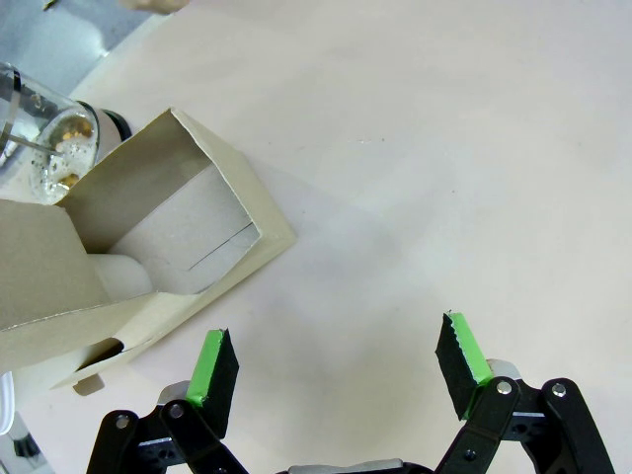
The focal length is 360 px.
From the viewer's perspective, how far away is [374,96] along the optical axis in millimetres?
242

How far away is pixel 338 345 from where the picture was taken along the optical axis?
0.237 meters

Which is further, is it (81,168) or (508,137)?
(508,137)

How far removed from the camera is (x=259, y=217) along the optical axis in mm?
174

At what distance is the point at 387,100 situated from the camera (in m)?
0.240

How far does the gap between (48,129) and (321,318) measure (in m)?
0.217

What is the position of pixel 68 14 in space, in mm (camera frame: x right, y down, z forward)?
(-299, -276, 292)

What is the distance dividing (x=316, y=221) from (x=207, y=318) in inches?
4.19

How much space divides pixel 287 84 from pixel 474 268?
0.189 meters

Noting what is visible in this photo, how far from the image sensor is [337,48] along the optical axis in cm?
24.8

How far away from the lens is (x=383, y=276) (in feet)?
0.770

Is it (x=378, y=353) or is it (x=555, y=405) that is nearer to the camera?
(x=555, y=405)

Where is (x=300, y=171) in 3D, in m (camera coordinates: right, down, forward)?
(-0.011, -0.050, 0.247)

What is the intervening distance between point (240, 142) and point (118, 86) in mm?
148

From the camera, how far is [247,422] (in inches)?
9.57

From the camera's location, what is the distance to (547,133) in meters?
0.221

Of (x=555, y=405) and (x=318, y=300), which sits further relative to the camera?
(x=318, y=300)
